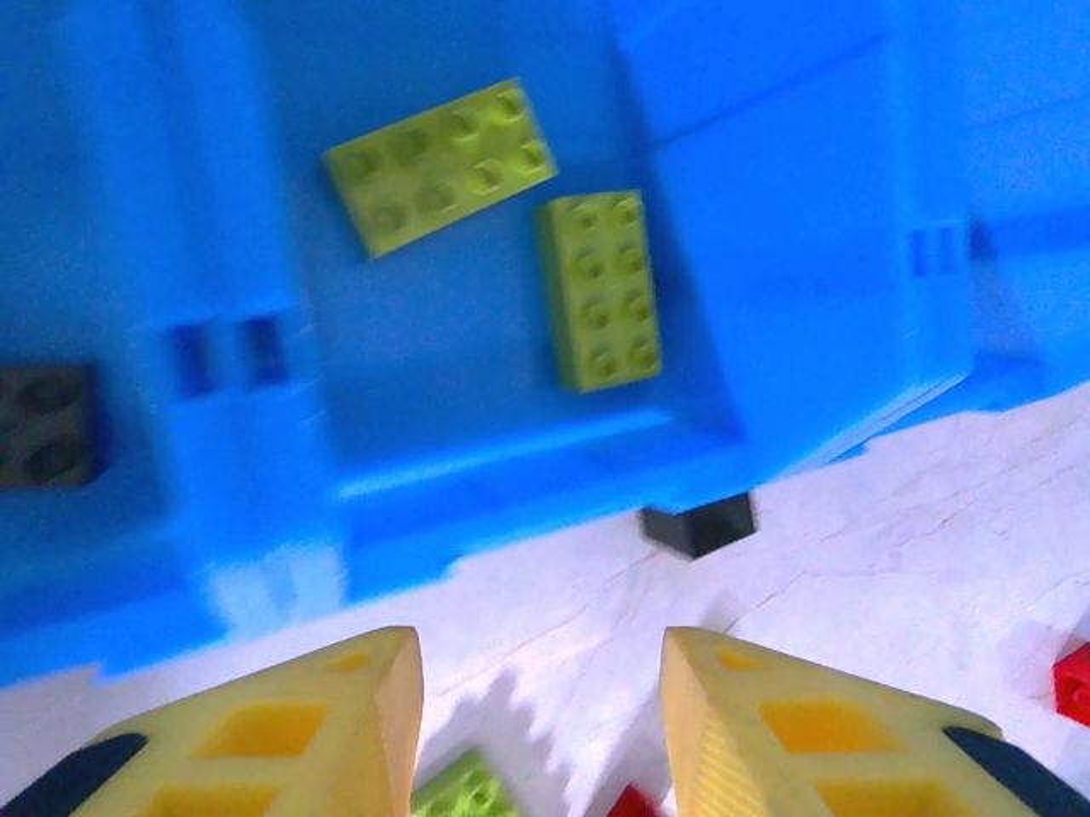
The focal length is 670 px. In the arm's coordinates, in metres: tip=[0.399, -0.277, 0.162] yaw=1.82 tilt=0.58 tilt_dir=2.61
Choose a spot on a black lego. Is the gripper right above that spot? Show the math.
Black lego: pixel (43, 422)
Going straight down, the gripper lands at: (395, 533)
Offset right in the image ≈ -0.080 m
Offset up in the image ≈ 0.030 m
Image right, in the arm's axes = (cos(yaw), sin(yaw)) = (cos(1.82), sin(1.82)) = (-0.247, 0.969)
Image up, in the arm's axes = (-sin(yaw), cos(yaw)) = (-0.969, -0.247)
Move = offset right × image right + offset up × image up = -0.080 × (-0.247, 0.969) + 0.030 × (-0.969, -0.247) = (-0.009, -0.085) m
Target = tip + move = (0.399, -0.277) + (-0.009, -0.085) = (0.390, -0.362) m
Length of the move = √((-0.009)² + (-0.085)²) = 0.085 m
Lined up (within 0.02 m)? 0.085 ≥ 0.02, so no
